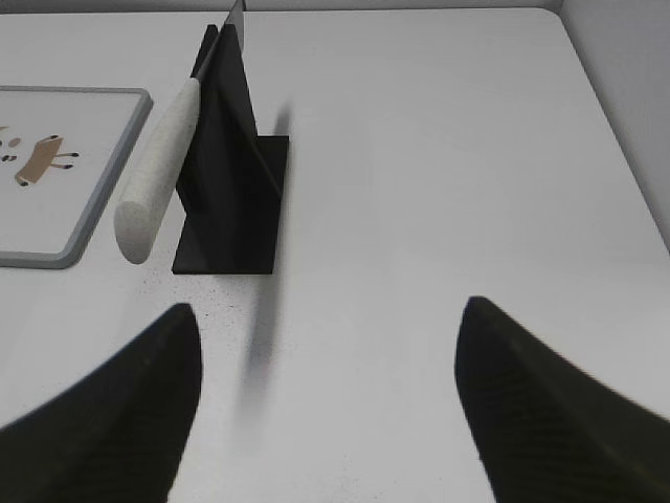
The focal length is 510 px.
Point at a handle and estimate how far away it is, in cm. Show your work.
Position in the image: (142, 204)
Edge pixels: (139, 161), (177, 176)
Size in the image = sqrt((177 - 139)**2 + (176 - 161)**2) = 41 px
True size ~ 2.1 cm
Depth = focal length * true size / size in the image = 510 * 2.1 / 41 = 26.1 cm
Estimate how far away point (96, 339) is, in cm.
37.0
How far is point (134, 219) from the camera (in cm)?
24.0
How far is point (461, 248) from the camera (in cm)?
40.7
